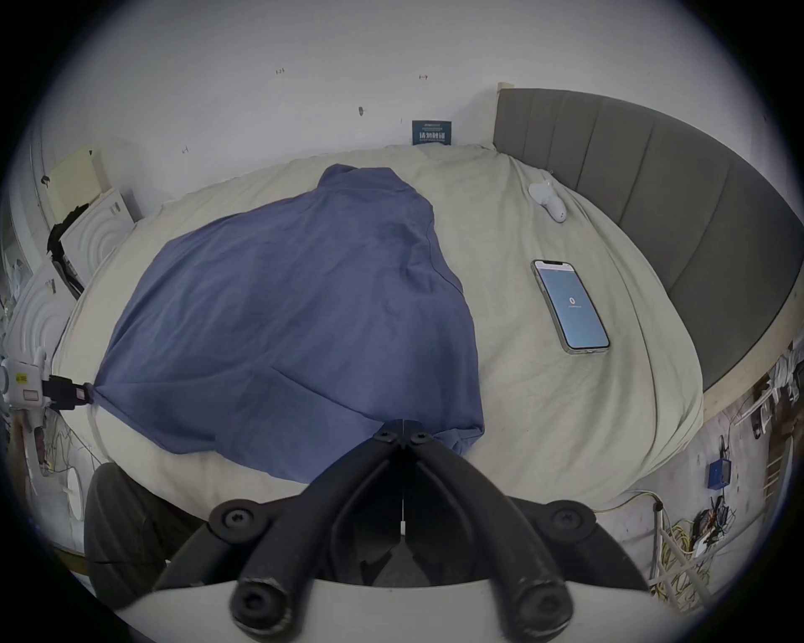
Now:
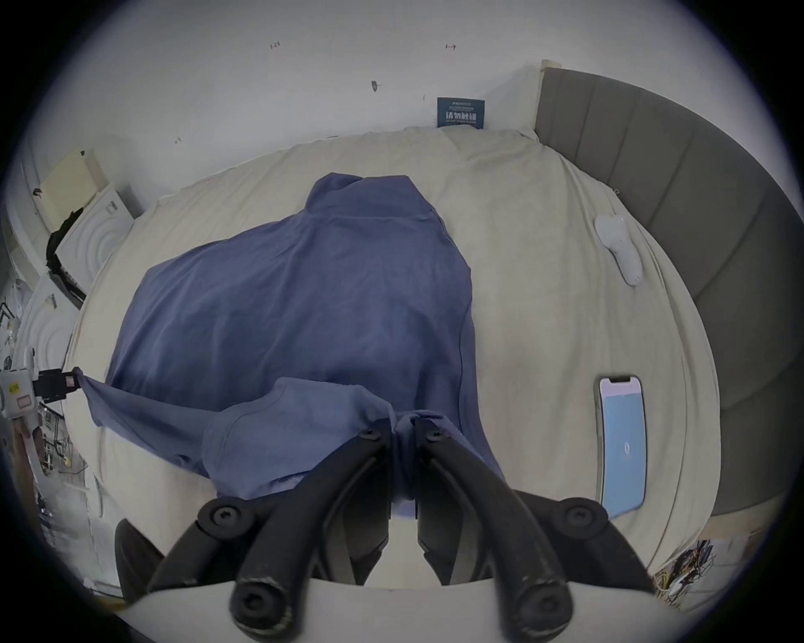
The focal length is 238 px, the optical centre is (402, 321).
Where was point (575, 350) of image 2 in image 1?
[512, 246]
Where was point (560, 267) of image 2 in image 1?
[498, 210]
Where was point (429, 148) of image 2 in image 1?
[405, 157]
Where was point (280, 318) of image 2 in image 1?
[303, 241]
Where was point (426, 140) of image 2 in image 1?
[403, 152]
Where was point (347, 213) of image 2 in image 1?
[349, 186]
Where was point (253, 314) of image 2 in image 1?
[280, 243]
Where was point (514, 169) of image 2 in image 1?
[469, 165]
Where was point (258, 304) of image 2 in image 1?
[284, 238]
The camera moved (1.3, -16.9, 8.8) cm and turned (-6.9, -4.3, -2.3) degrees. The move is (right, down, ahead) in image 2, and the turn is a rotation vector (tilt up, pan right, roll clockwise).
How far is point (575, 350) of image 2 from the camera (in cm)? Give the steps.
Same point in image 1: (512, 246)
Lens distortion: too large to triangulate
Depth by eye ≈ 20.0 cm
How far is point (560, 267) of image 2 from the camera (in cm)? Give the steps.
Same point in image 1: (498, 210)
Lens distortion: too large to triangulate
Depth by eye ≈ 25.1 cm
